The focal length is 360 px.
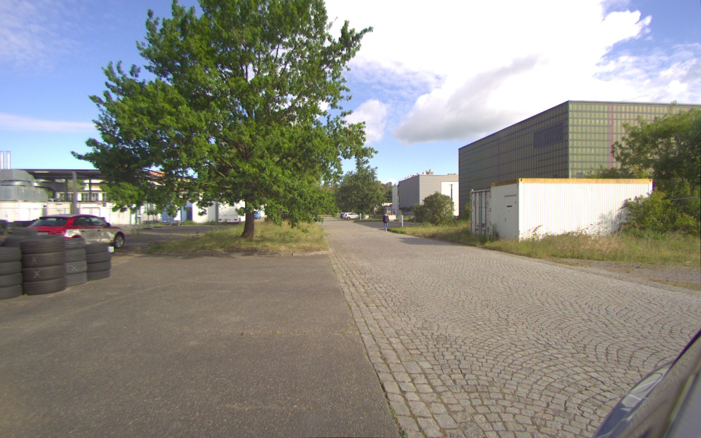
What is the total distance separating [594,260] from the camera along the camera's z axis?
1049 centimetres

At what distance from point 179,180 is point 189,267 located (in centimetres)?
418

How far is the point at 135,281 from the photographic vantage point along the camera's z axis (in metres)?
7.91

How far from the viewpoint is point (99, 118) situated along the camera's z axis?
13.8 metres

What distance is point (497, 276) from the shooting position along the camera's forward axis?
8.37 m

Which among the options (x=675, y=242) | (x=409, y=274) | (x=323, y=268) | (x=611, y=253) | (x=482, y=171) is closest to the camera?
(x=409, y=274)

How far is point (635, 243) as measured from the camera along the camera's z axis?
12784 mm

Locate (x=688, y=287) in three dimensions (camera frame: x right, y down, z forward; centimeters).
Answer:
(647, 132, 683)

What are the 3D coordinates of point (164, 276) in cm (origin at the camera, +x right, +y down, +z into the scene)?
(-429, 140, 859)

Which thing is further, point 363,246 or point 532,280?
point 363,246

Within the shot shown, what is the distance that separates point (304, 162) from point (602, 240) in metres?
12.5

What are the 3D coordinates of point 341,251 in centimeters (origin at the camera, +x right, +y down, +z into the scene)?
(-17, 146, 1498)

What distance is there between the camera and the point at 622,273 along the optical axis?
8412mm

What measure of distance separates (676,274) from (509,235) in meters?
8.44

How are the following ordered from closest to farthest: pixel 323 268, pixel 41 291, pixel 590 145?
pixel 41 291
pixel 323 268
pixel 590 145

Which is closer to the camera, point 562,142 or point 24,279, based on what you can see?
point 24,279

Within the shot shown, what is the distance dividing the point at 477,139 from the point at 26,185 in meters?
57.5

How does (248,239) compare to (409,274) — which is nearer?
(409,274)

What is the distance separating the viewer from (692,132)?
18.4m

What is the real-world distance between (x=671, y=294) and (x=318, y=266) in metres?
7.57

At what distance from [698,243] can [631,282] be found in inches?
338

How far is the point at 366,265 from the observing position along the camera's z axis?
1080 cm

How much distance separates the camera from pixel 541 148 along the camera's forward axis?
112 ft
